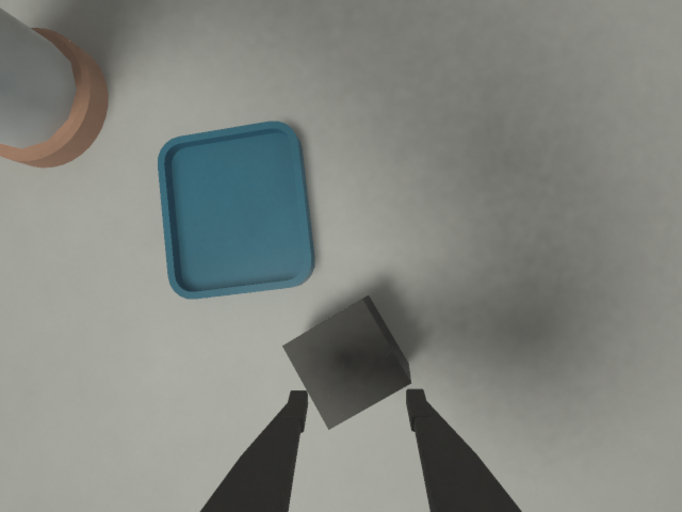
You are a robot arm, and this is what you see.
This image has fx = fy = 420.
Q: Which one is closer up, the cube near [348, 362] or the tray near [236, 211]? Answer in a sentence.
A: In the depth comparison of the cube near [348, 362] and the tray near [236, 211], the closer one is the cube.
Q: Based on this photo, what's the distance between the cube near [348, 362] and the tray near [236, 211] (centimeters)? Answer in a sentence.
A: Taking depth into account, the cube near [348, 362] and the tray near [236, 211] are 12.4 cm apart.
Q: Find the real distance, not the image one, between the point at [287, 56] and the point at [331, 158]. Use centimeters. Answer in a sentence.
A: The 3D distance between the point at [287, 56] and the point at [331, 158] comes to 7.5 cm.
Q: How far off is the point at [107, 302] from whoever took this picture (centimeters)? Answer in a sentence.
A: Seen from the camera, the point at [107, 302] lies at a depth of 28.5 cm.
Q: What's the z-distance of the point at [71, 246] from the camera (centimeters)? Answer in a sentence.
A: The picture puts the point at [71, 246] at a depth of 29.1 cm.
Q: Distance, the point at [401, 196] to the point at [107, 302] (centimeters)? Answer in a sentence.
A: The distance of the point at [401, 196] from the point at [107, 302] is about 20.7 cm.
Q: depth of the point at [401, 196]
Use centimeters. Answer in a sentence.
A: Seen from the camera, the point at [401, 196] lies at a depth of 26.3 cm.
